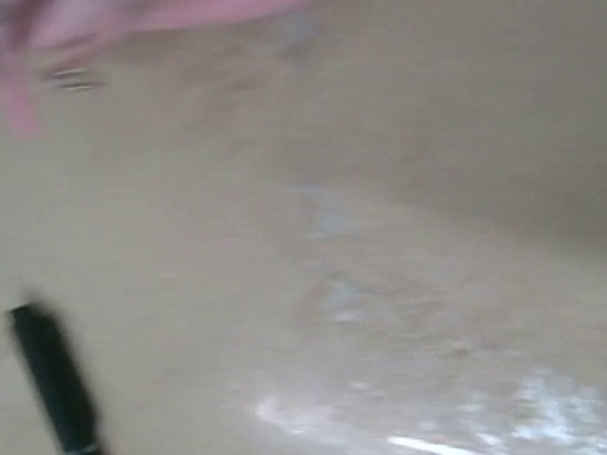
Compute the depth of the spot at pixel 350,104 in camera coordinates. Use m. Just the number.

0.158

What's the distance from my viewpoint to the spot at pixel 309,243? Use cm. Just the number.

16.7

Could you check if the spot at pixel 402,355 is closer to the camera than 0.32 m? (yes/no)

Yes

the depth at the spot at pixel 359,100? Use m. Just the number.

0.157

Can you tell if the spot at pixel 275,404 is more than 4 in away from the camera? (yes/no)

Yes

